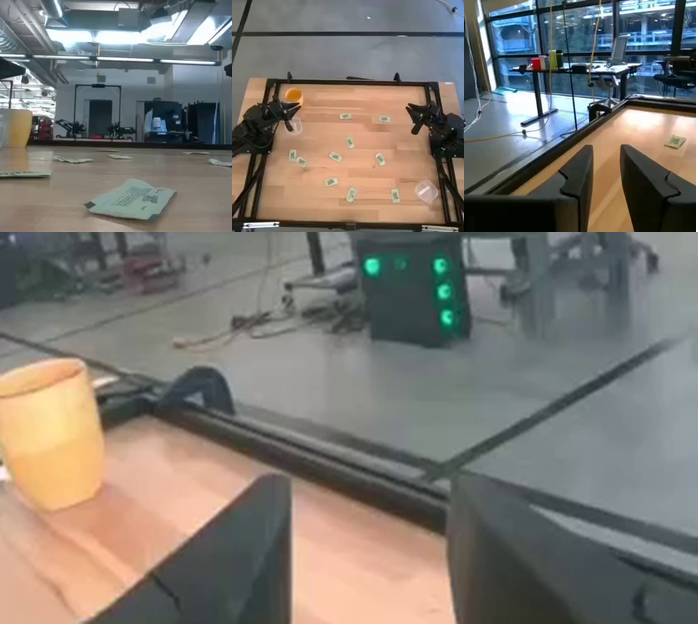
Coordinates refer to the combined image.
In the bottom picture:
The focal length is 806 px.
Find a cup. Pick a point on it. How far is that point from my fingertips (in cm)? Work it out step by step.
Where the fingertips would meet: pixel (372, 523), depth ~ 10.9 cm
Cup: pixel (48, 432), depth ~ 61.1 cm
Ahead = object depth - fingertip depth = 61.1 - 10.9 = 50.2 cm
Right of the fingertips ~ -19.7 cm
Down from the fingertips ~ 1.7 cm
Straight-line distance = sqrt(ahead**2 + right**2 + down**2) = sqrt(50.2**2 + (-19.7)**2 + 1.7**2) = 54.0 cm
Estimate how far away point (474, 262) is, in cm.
393.9
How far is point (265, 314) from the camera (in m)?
4.566
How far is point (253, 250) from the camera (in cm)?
532.8
